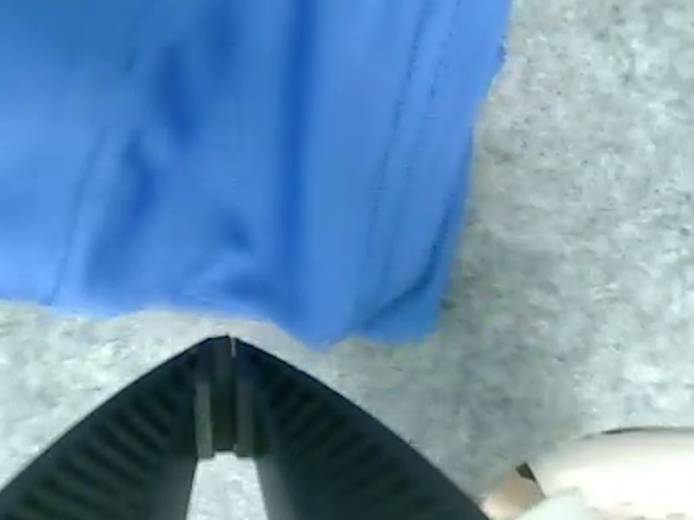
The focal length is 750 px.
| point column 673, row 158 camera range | 7.9 in |
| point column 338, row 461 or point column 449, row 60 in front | point column 338, row 461 |
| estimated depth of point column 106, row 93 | 7.0 in |
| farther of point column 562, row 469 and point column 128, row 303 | point column 562, row 469 |
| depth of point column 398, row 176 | 7.6 in |
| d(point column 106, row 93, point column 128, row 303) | 2.3 in |
